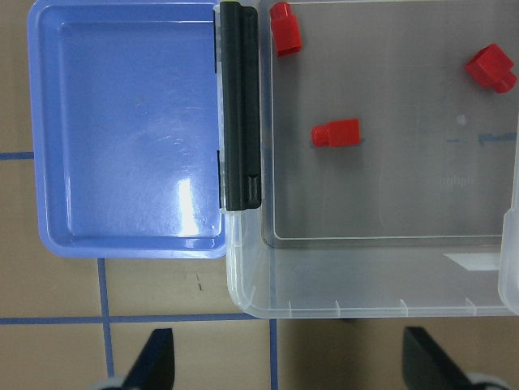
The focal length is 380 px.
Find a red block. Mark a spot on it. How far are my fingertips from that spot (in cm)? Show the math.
Where the fingertips would meet: at (290, 331), depth: about 16.0 cm
Red block: at (337, 133), depth: about 46.2 cm
Forward = object depth - fingertip depth = 46.2 - 16.0 = 30.2 cm
Right of the fingertips: about 8.0 cm
Down from the fingertips: about -13.3 cm
Straight-line distance = sqrt(forward^2 + right^2 + down^2) = sqrt(30.2^2 + 8.0^2 + (-13.3)^2) = 34.0 cm
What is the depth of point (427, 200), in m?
0.503
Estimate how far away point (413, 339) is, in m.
0.136
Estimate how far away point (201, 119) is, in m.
0.500
